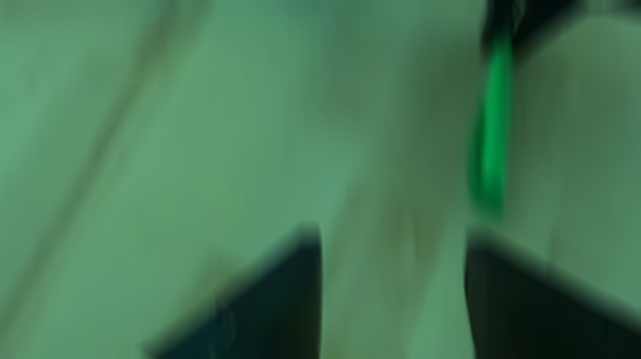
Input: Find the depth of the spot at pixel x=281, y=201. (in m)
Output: Close to 0.231 m.
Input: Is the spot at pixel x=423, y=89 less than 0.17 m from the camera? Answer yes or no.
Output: No.
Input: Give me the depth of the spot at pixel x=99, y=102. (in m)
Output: It's roughly 0.240 m from the lens.
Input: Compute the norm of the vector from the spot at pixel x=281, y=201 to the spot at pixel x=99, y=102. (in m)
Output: I'd say 0.089 m.
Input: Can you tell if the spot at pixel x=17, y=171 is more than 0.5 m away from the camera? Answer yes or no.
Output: No.
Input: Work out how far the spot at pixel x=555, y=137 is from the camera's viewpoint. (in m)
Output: Around 0.247 m.
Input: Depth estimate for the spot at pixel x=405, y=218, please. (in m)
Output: About 0.232 m from the camera.
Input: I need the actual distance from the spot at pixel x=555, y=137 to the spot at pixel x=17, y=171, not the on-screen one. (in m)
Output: Looks like 0.228 m.
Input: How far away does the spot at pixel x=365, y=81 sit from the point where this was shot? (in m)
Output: Somewhere near 0.252 m.
